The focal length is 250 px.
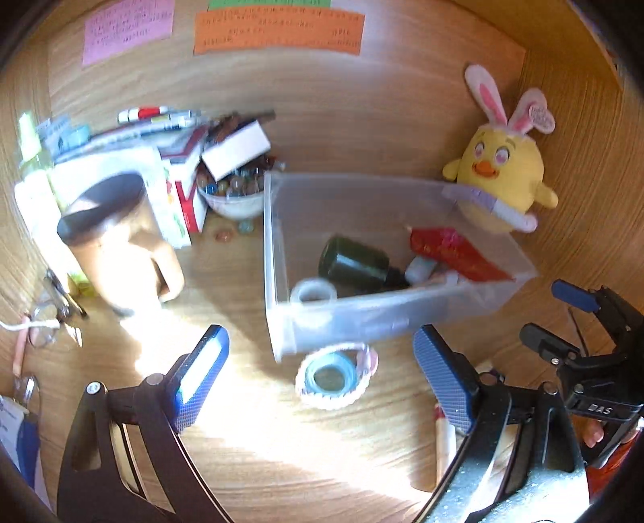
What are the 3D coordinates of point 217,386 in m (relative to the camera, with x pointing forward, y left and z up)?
(0.164, 0.082, -0.098)

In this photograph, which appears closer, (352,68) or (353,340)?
(353,340)

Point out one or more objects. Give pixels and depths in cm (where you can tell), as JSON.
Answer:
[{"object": "white tape roll", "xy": [313, 290], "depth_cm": 20.3}, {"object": "clear plastic bin", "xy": [278, 258]}, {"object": "blue tape roll", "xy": [331, 376], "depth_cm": 18.1}, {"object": "dark green bottle", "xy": [354, 264], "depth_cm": 20.7}]

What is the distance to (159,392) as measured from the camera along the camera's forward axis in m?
0.060

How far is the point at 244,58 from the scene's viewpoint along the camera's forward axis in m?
0.216

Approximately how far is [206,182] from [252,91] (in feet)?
0.432

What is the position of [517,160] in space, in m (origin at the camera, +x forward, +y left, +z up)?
(0.246, -0.274, 0.141)

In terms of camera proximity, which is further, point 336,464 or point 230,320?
point 230,320

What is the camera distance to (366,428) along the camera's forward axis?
0.501 feet

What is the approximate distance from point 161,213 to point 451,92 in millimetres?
435

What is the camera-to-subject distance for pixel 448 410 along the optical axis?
0.223 ft

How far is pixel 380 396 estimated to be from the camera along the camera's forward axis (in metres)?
0.172

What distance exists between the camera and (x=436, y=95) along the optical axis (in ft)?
0.950

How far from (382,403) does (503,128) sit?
0.398 m

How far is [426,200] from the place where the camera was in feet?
0.962

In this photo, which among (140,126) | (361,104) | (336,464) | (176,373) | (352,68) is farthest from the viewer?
(361,104)

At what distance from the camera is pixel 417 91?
284mm

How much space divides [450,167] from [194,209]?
15.95 inches
